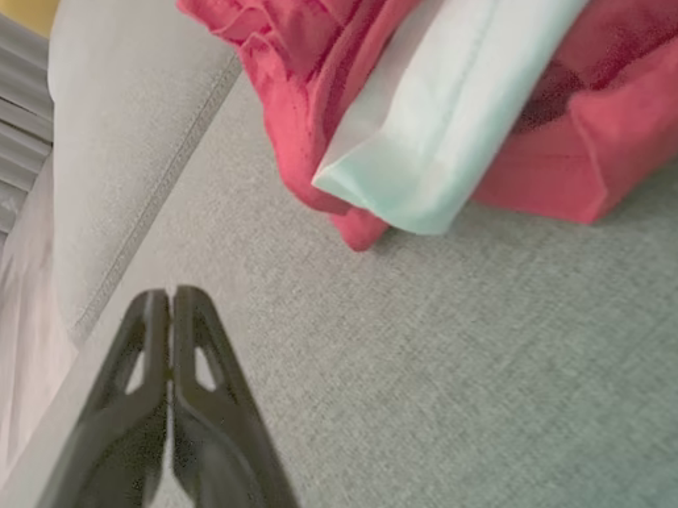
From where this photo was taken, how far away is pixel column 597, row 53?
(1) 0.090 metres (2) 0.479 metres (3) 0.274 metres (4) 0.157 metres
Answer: 4
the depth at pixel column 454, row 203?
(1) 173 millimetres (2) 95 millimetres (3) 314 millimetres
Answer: 1
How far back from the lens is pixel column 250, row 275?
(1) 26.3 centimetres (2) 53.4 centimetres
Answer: 1
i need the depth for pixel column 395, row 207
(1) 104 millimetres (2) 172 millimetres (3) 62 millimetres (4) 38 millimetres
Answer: 2
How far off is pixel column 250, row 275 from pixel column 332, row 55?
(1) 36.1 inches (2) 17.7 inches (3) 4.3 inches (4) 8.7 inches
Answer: 3
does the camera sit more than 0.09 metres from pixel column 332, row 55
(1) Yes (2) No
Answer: 1
